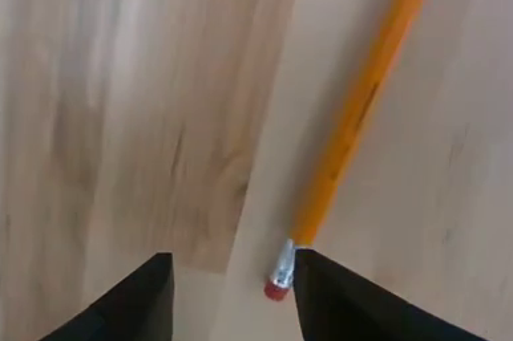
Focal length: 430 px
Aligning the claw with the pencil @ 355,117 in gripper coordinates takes 1.4 in to the right and 1.4 in up.
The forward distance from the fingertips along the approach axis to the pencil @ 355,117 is 0.9 in.
